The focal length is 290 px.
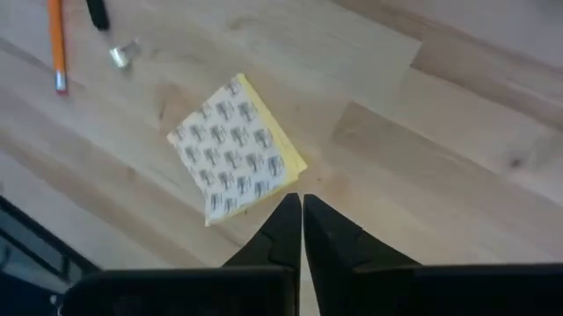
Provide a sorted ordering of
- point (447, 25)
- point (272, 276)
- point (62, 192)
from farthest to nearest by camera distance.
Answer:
point (62, 192), point (447, 25), point (272, 276)

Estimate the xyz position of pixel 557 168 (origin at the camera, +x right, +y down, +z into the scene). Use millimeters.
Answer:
(144, 6, 147)

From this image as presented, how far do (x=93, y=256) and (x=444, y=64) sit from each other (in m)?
0.366

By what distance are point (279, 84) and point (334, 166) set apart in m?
0.064

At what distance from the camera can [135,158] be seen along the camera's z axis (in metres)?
0.247

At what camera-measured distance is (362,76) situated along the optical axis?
0.550 ft

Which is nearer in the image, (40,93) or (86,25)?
(86,25)

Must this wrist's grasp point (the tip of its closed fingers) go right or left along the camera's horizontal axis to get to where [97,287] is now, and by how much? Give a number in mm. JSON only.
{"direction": "left", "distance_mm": 33}

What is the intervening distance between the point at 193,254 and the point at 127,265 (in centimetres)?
9.2

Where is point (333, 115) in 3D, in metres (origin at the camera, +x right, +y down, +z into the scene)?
(0.034, -0.026, 0.180)

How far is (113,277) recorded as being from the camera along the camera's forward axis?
0.035 metres

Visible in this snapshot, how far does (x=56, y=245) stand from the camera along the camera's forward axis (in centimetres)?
32.4

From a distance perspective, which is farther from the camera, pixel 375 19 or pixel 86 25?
pixel 86 25

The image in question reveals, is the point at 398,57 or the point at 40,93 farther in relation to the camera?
the point at 40,93

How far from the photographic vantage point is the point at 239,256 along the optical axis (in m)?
0.062

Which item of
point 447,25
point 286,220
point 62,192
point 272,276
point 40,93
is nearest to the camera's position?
point 272,276

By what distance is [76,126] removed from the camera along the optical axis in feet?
0.862

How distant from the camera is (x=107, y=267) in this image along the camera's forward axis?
1.000 ft

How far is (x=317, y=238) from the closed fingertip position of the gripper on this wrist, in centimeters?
2.5

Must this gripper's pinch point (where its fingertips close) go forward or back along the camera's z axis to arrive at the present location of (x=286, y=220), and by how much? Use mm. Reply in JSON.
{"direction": "back", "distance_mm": 28}

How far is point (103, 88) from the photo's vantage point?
0.784 feet

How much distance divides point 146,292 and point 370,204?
0.170 meters

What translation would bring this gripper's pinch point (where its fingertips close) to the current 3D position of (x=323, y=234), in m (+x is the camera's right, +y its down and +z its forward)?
(0.001, 0.003, -0.031)

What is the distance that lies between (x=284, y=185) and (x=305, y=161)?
0.080ft

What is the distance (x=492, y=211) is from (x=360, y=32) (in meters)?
0.127

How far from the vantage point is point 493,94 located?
14.8 centimetres

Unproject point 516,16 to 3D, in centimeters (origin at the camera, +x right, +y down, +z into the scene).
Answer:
(11.4, -6.8, 13.7)
